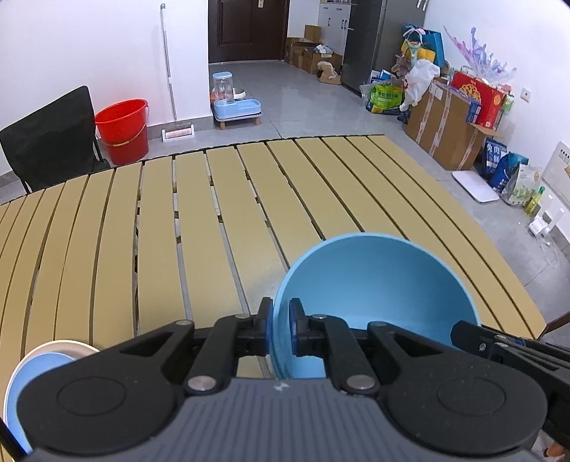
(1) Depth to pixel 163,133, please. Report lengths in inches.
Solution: Roughly 56.9 in from the viewpoint.
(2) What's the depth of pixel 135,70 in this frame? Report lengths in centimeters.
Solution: Pixel 135,70 sits about 116.5 cm away.
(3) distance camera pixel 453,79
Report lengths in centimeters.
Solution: Maybe 140.0 cm.
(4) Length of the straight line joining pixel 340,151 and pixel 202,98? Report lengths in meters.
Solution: My estimate is 1.288 m.
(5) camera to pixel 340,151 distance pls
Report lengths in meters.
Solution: Maybe 0.503 m.
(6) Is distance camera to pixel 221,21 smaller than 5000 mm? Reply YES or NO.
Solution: YES
